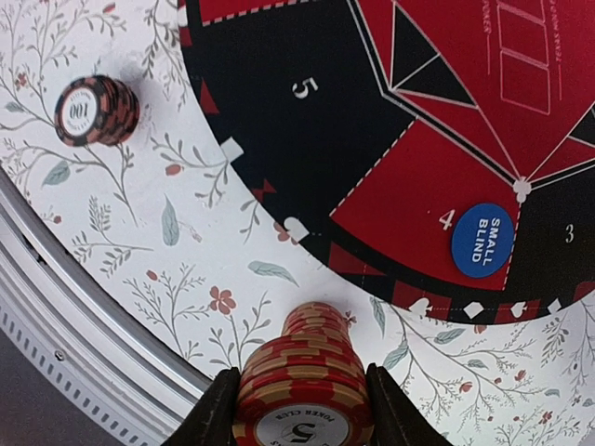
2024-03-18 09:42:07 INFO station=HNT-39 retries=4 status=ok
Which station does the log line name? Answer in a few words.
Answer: HNT-39
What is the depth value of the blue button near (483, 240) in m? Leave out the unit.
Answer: 0.177
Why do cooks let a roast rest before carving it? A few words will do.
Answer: So it keeps its juices
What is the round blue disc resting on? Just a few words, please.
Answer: The red and black poker mat
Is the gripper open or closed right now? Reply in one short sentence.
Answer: The gripper is closed around a stack of poker chips.
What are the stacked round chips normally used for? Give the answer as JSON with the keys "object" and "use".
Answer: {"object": "poker chips", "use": "placing bets in card games"}
